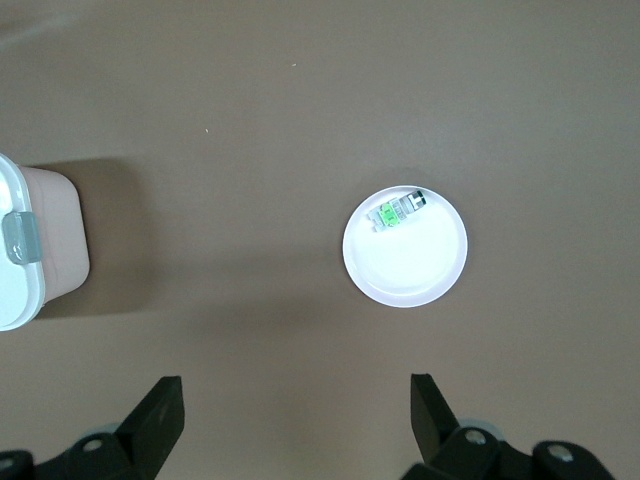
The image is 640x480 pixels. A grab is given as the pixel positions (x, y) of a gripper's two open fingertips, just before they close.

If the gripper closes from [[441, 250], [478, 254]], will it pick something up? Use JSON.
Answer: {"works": true}

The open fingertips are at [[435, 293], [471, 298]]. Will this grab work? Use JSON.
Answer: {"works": false, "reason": "finger_hits_object"}

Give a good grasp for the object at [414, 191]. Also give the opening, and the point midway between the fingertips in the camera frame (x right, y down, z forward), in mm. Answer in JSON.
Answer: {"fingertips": [[397, 231], [412, 180]], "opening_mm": 79, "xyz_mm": [124, -53, 580]}

